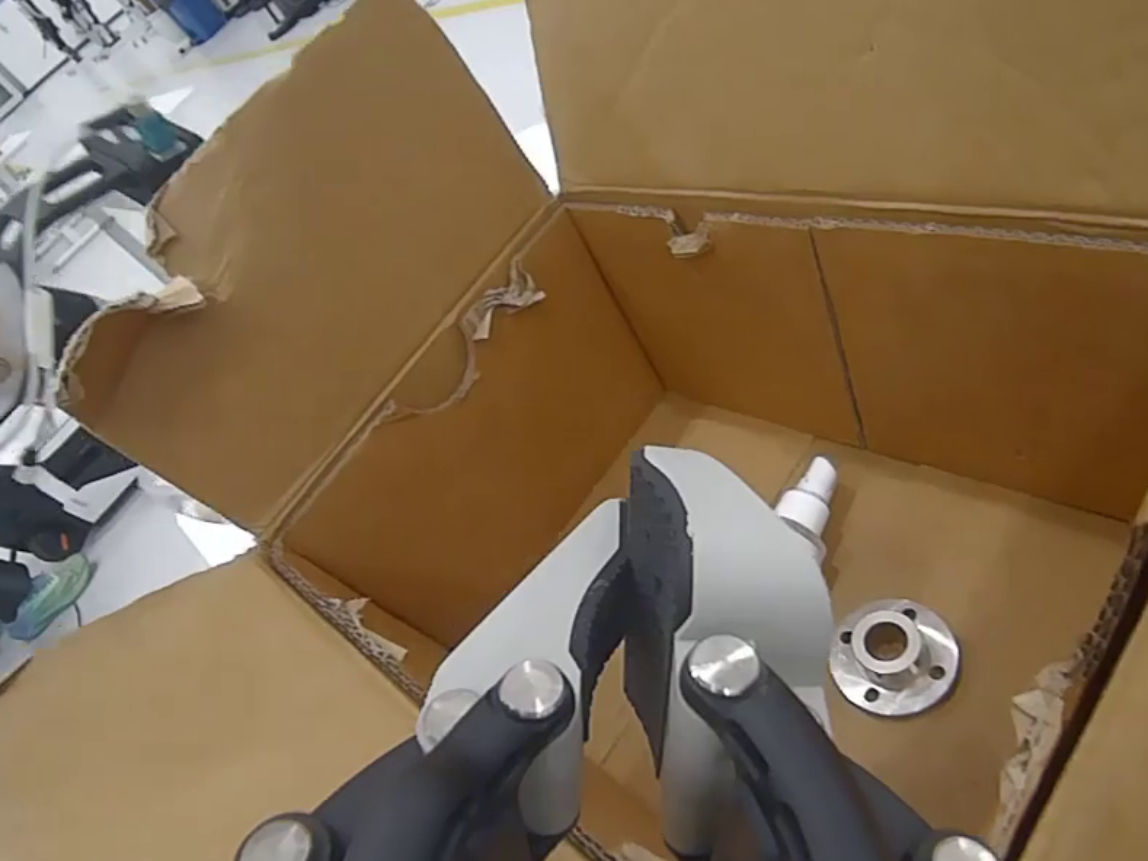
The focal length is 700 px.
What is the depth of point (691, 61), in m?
0.276
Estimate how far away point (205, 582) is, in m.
0.259
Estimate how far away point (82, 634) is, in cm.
24.2
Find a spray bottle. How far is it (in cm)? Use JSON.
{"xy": [809, 486], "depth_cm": 36.2}
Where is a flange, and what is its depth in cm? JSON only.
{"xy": [895, 656], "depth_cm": 32.2}
